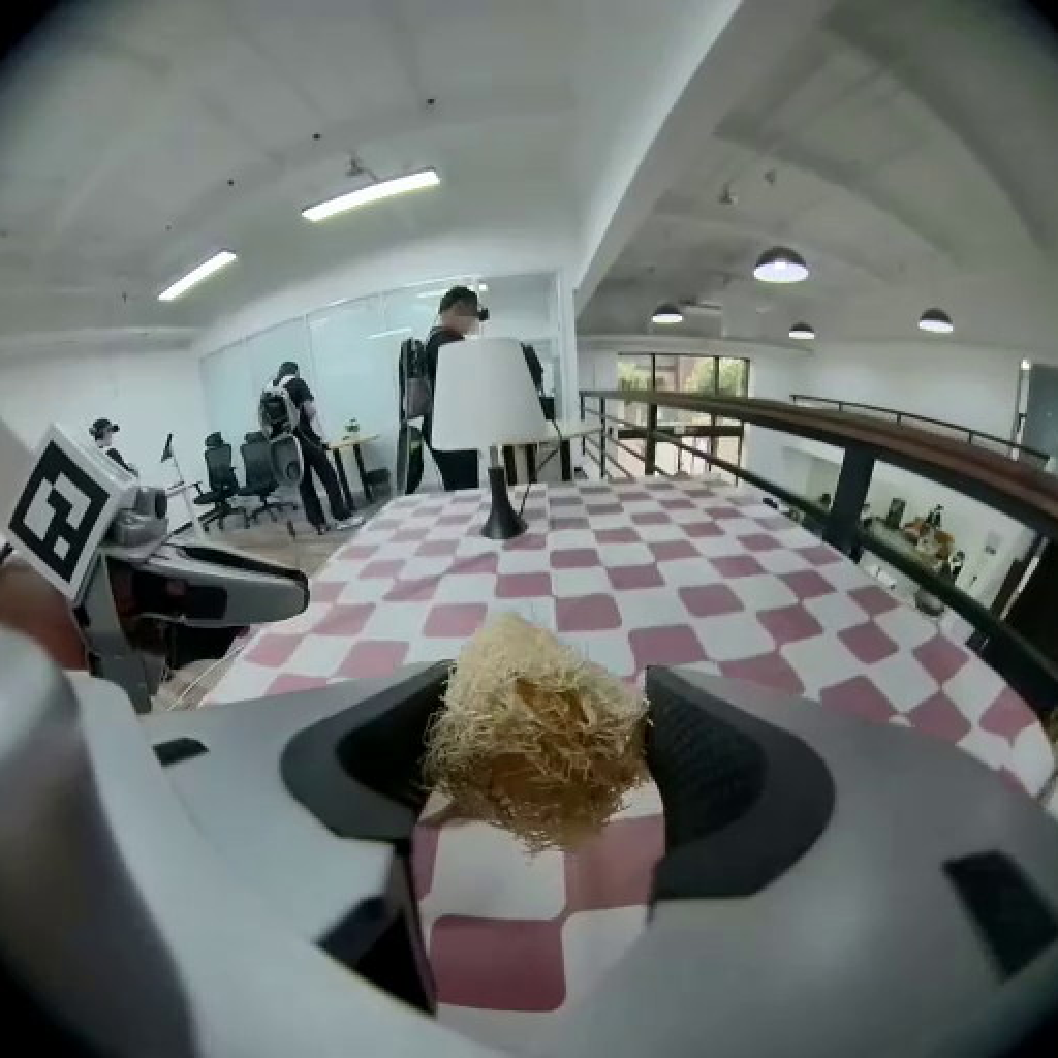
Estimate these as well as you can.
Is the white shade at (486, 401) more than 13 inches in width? No
